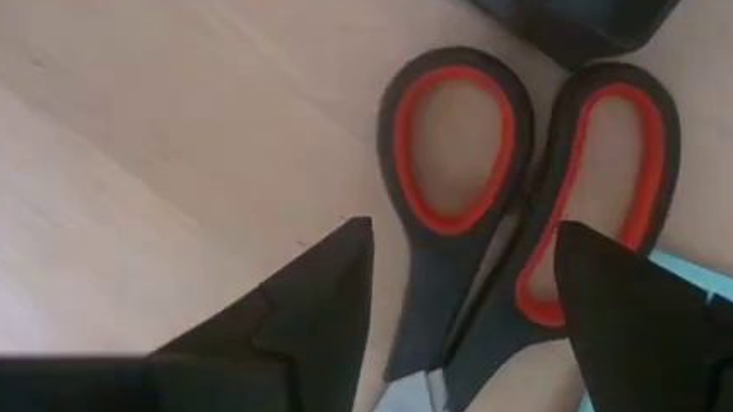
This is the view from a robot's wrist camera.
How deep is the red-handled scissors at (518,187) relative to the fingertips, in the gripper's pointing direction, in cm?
3.1 cm

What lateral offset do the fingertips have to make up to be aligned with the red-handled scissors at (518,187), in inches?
Right 0.6 in

